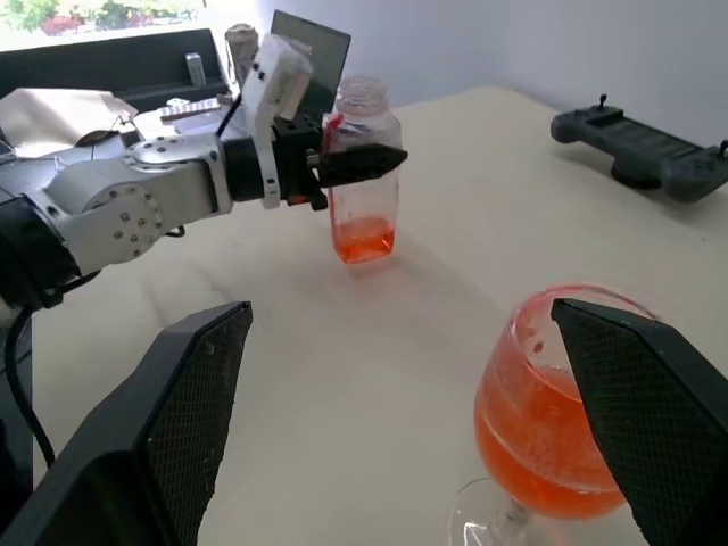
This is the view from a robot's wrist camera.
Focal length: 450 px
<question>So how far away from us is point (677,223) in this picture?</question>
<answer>50.3cm</answer>
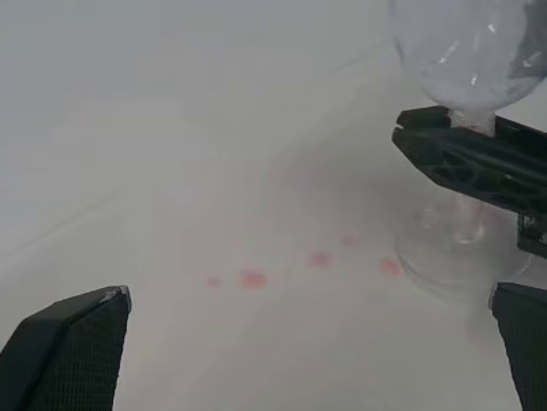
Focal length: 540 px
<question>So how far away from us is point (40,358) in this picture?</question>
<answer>6.8cm</answer>
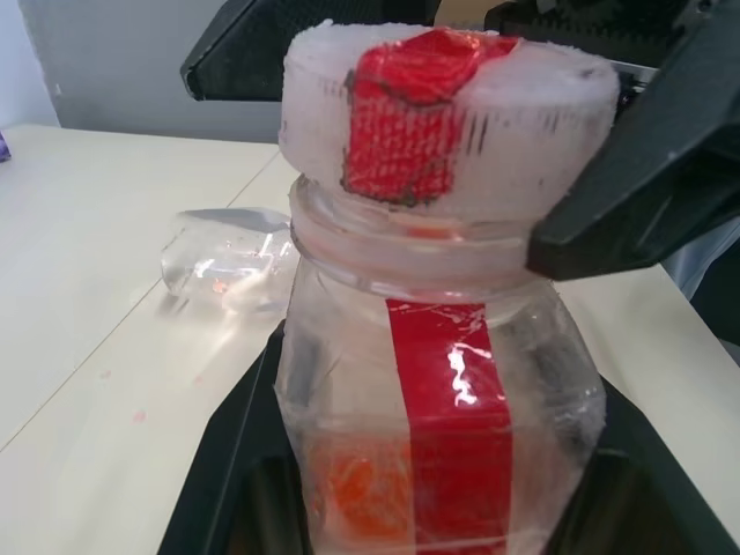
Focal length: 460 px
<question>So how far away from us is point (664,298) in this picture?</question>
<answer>34.4cm</answer>
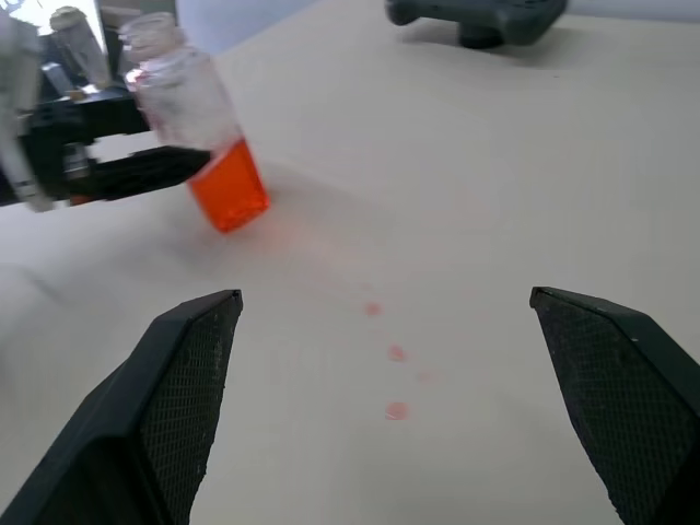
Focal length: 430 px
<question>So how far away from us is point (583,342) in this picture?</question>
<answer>8.2cm</answer>
